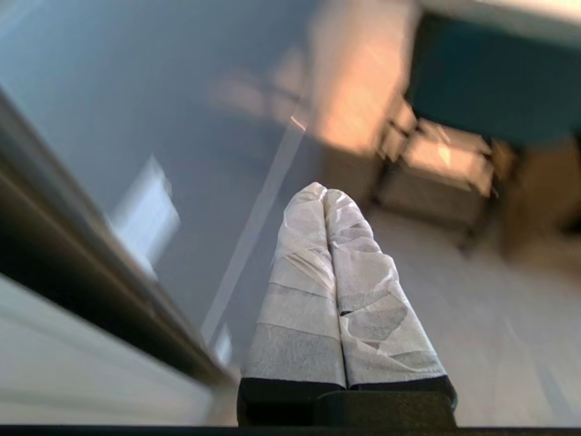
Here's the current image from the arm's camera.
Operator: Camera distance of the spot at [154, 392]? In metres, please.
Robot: 0.57 meters.
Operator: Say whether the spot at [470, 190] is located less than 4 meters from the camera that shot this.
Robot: Yep.
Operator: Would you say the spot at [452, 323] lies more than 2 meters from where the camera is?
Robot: Nope.
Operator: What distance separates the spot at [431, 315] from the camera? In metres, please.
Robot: 1.27 meters.
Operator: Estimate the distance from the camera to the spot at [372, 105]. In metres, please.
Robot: 1.72 meters.
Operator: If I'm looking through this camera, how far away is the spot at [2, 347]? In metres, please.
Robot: 0.28 meters.
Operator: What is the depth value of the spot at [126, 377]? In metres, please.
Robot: 0.48 meters.
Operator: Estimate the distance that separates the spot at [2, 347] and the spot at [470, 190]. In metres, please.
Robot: 1.50 meters.
